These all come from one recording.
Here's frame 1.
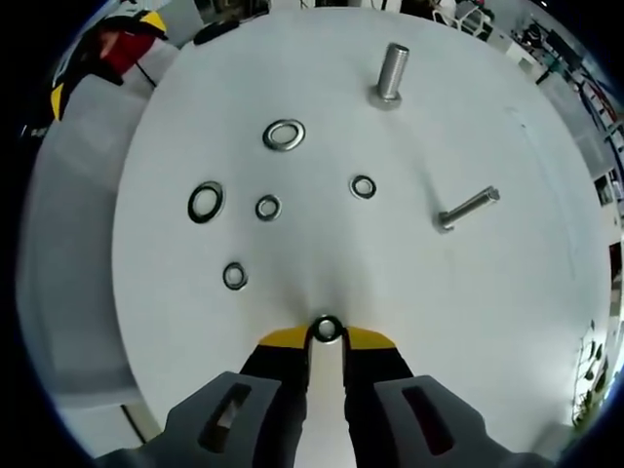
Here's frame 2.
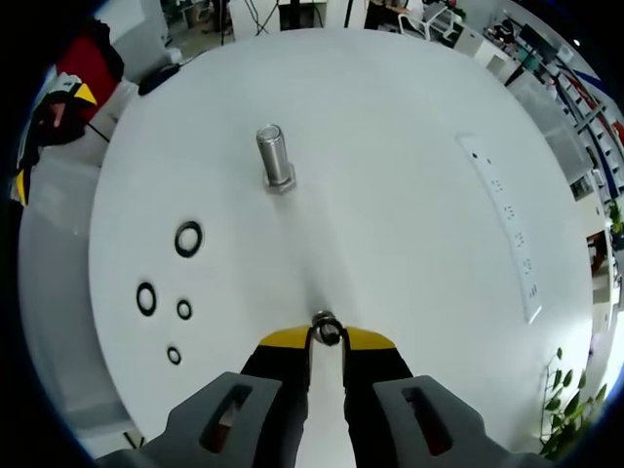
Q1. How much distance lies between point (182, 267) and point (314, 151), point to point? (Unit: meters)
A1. 0.171

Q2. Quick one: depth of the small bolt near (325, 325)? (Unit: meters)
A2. 0.121

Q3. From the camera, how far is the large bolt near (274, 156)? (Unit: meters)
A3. 0.138

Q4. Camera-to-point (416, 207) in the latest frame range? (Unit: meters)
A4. 0.186

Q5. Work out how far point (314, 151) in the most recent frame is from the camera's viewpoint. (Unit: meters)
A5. 0.197

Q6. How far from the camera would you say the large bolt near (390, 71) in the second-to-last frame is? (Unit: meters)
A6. 0.118

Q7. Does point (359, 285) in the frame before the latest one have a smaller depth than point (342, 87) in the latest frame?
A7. Yes

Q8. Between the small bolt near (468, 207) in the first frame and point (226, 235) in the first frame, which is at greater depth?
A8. point (226, 235) in the first frame

